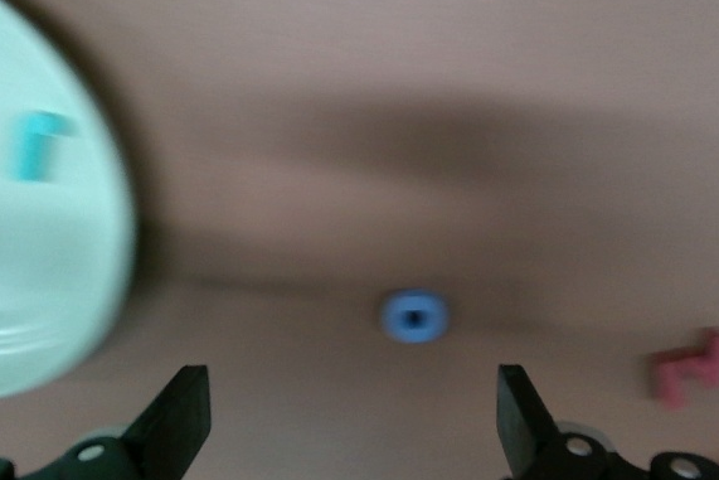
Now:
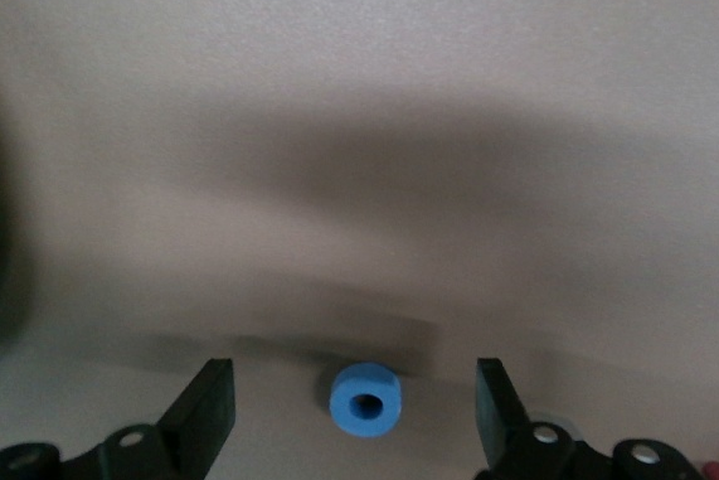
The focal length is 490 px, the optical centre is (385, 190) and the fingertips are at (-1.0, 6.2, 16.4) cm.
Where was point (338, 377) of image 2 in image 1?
[390, 300]
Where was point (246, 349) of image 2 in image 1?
[320, 281]
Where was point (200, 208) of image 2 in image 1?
[288, 176]
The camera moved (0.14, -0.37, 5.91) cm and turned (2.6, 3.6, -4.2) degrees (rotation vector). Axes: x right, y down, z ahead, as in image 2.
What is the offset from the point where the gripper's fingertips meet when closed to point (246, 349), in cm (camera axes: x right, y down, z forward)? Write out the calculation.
In image 1: (320, 281)
Lens distortion: small
Without the rotation = (320, 281) rotated by (-2.6, -3.6, 4.2) degrees = (280, 299)
Parallax in y = 299 − 349 = -50 px
Pixels from centre = 299 − 190 = 109 px
Depth = (focal length × move down − pixels from centre × move ahead) / parallax = (490 × (-0.37) − 109 × 5.91) / (-50) = (-181.3 − 644.19) / (-50) = -825.49 / (-50) = 16.5 cm
Right of the camera = (x − centre x) × depth / focal length = (246 − 385) × 16.5 / 490 = -4.7 cm
Down from the camera = (y − centre y) × depth / focal length = (349 − 190) × 16.5 / 490 = 5.4 cm
Offset = (right, down, depth) − fingertips = (-4.7, 5.4, 16.5) − (-1.0, 6.2, 16.4) = (-3.7, -0.8, 0.1) cm
Between the fingers? maybe
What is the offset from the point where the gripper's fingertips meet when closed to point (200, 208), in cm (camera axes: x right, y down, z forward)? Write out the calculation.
In image 1: (288, 176)
Lens distortion: small
Without the rotation = (288, 176) rotated by (-2.6, -3.6, 4.2) degrees = (256, 190)
Parallax in x = 256 − 200 = 56 px
Pixels from centre = 256 − 385 = -129 px
Depth = (focal length × move right − pixels from centre × move ahead) / parallax = (490 × 0.14 − (-129) × 5.91) / 56 = (68.6 − (-762.39)) / 56 = 830.99 / 56 = 14.8 cm
Right of the camera = (x − centre x) × depth / focal length = (200 − 385) × 14.8 / 490 = -5.6 cm
Down from the camera = (y − centre y) × depth / focal length = (208 − 190) × 14.8 / 490 = 0.5 cm
Offset = (right, down, depth) − fingertips = (-5.6, 0.5, 14.8) − (-1.0, 6.2, 16.4) = (-4.6, -5.7, -1.6) cm
Between the fingers? no
